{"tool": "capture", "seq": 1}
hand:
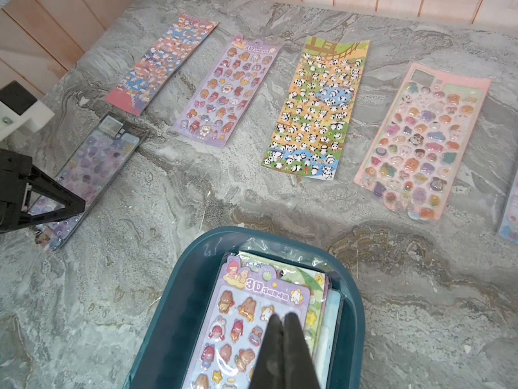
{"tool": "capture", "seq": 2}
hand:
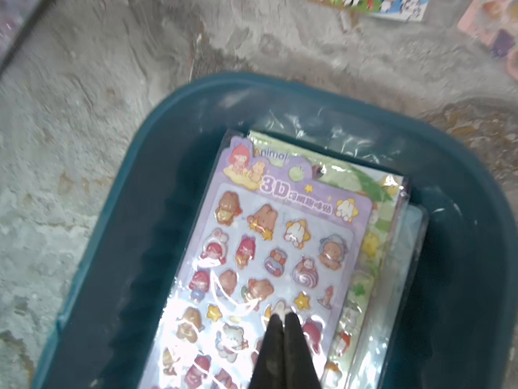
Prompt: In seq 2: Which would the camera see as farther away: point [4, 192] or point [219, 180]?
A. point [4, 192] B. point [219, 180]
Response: A.

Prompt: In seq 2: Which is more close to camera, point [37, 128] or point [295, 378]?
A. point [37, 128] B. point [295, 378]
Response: B.

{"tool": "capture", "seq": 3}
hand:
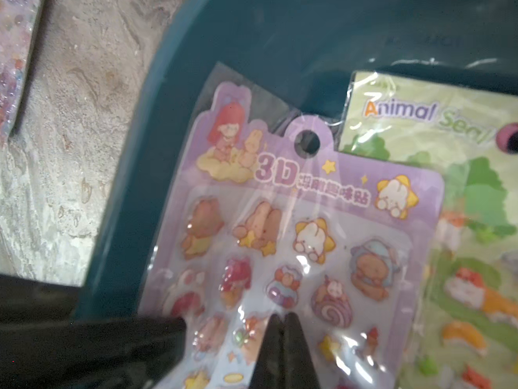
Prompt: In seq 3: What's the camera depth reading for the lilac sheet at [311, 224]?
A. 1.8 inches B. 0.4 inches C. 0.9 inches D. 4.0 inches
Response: D.

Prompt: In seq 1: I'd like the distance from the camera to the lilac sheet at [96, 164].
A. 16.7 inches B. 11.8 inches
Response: A.

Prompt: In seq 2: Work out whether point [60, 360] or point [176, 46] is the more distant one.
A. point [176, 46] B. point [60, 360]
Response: A.

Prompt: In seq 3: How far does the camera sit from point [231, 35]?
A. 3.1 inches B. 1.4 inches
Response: A.

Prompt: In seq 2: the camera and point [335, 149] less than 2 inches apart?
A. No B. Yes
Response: A.

